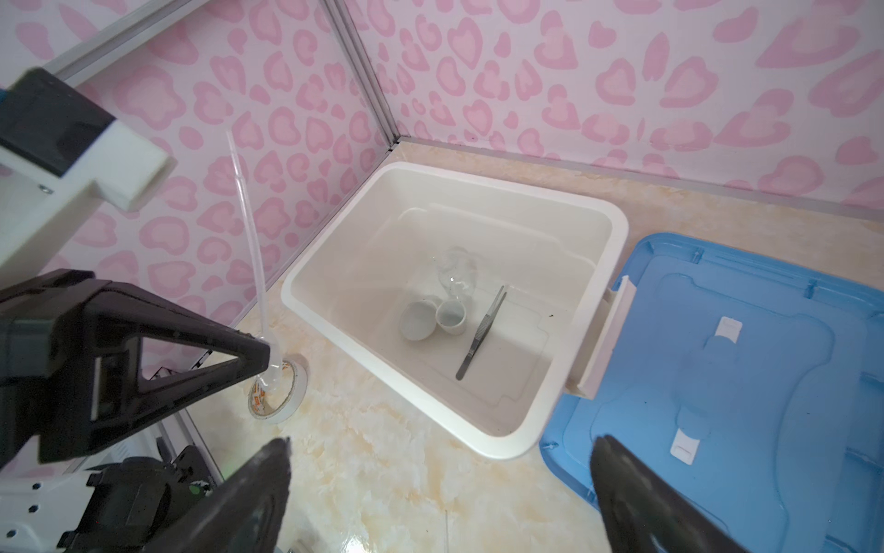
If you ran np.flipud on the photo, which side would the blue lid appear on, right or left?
right

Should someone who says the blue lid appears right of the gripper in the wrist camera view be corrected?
no

